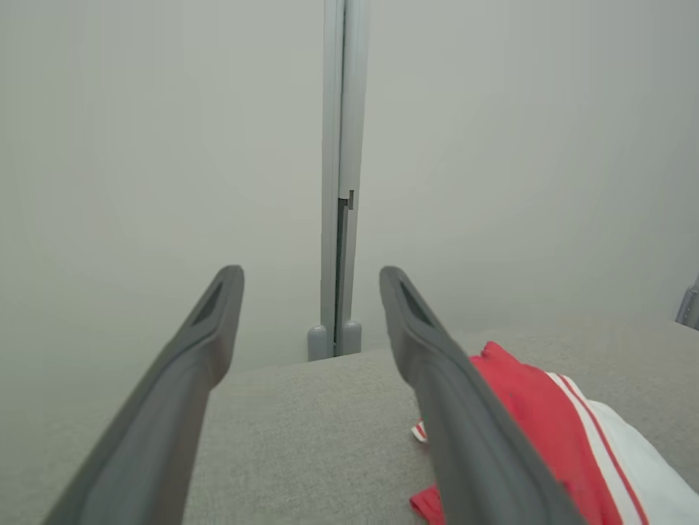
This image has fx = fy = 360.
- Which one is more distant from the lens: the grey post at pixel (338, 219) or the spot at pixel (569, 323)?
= grey post at pixel (338, 219)
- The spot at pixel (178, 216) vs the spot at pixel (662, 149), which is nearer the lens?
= spot at pixel (178, 216)
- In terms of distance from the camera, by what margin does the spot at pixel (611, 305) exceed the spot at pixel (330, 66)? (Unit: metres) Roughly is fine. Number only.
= 0.42
